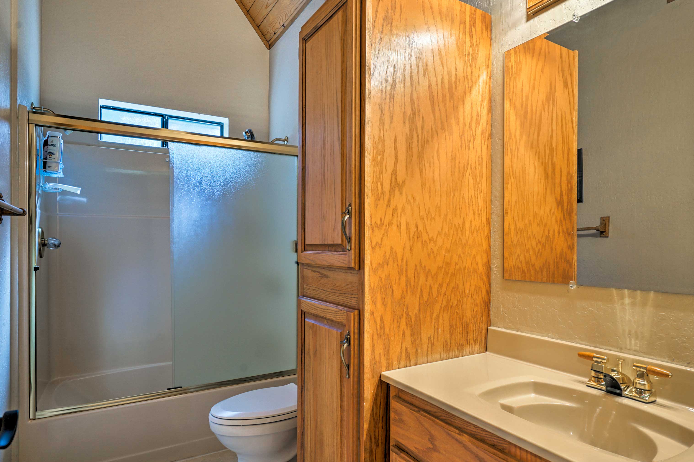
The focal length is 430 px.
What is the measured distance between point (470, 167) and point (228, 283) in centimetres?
173

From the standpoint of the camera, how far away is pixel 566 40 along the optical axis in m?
1.24

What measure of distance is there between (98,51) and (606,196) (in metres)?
3.20

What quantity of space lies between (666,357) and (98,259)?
323cm

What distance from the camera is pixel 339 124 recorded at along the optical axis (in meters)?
1.35

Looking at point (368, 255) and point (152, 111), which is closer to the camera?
point (368, 255)

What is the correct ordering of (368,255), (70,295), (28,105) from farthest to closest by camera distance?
1. (70,295)
2. (28,105)
3. (368,255)

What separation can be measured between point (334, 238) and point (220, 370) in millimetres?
1582

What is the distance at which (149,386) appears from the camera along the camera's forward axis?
304 cm

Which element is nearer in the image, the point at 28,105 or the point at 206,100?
the point at 28,105

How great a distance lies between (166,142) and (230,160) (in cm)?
44

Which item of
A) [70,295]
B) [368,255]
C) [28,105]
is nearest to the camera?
[368,255]

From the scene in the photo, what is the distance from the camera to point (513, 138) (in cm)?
138

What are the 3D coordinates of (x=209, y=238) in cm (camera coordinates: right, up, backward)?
(-80, -5, -259)

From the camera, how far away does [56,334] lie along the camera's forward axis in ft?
9.52

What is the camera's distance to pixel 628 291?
108 cm

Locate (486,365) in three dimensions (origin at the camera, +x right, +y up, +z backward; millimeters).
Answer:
(432, -418, -1292)

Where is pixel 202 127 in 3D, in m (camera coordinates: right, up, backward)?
(-1.09, 0.79, -3.39)

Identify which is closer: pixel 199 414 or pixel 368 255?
pixel 368 255

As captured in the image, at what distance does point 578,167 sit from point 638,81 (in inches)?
10.0

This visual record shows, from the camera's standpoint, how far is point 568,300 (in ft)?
3.99

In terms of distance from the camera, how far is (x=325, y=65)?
1450 mm

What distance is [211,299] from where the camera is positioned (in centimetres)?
258
